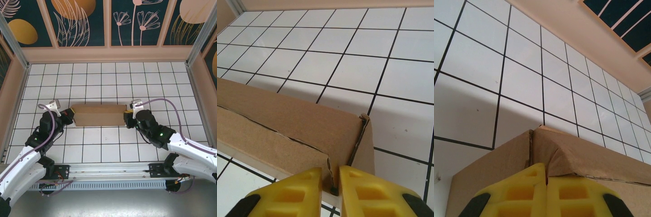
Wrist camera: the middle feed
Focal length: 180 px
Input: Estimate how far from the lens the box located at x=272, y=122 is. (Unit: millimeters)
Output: 126 millimeters
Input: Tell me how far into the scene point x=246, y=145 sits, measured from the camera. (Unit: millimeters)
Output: 118 millimeters
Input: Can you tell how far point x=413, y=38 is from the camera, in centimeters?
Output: 38.3 centimeters
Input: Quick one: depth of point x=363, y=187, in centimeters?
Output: 6.9 centimeters
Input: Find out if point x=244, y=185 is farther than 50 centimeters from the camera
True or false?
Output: False
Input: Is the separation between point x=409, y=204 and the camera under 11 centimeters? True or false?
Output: True
